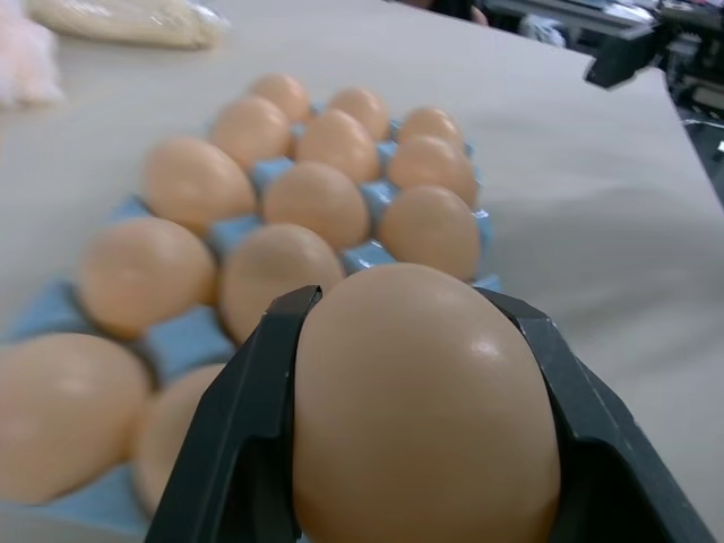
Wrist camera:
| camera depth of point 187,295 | 142 mm |
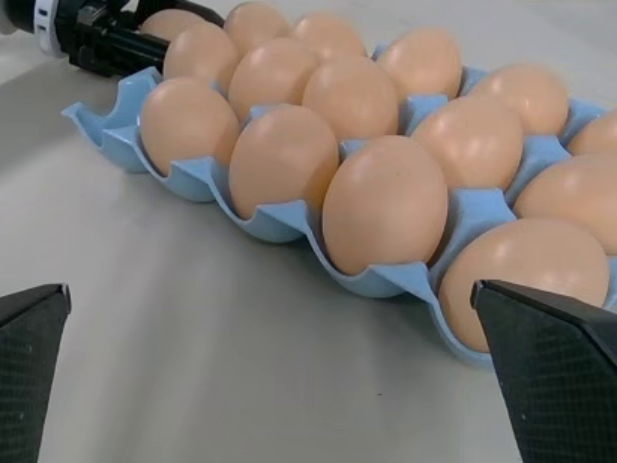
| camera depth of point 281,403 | 183 mm |
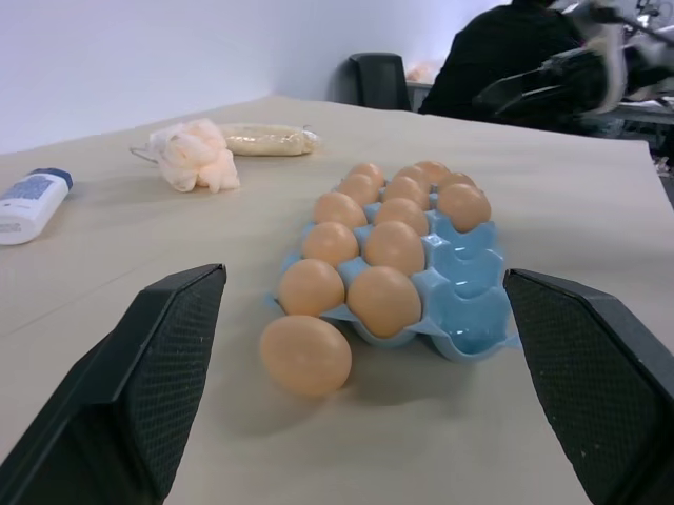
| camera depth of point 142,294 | 76 mm |
